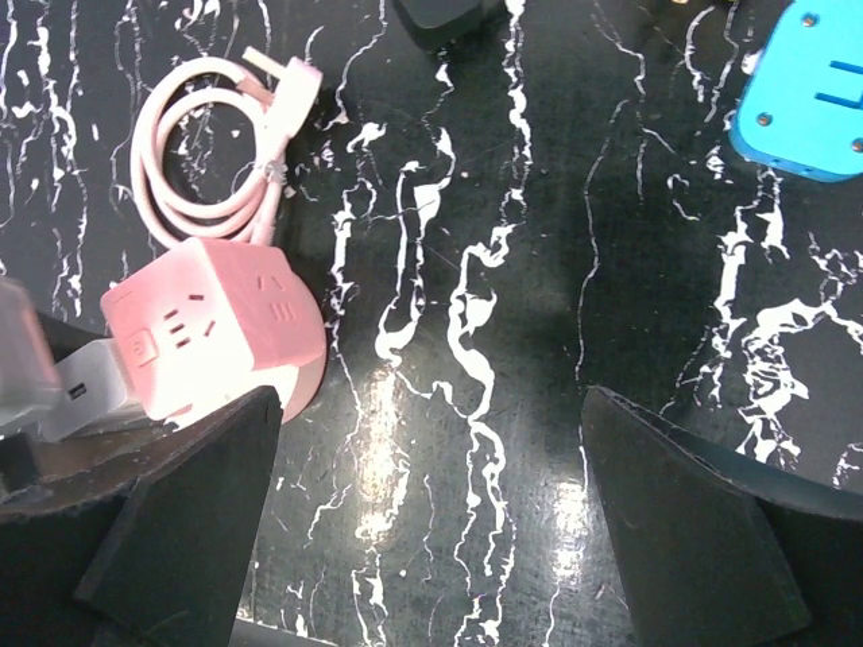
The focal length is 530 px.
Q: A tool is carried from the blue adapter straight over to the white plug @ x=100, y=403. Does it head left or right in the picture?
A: Left
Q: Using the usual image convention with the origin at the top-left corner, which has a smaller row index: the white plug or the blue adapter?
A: The blue adapter
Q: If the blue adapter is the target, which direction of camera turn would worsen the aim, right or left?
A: Left
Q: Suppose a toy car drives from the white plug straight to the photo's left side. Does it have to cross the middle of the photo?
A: No
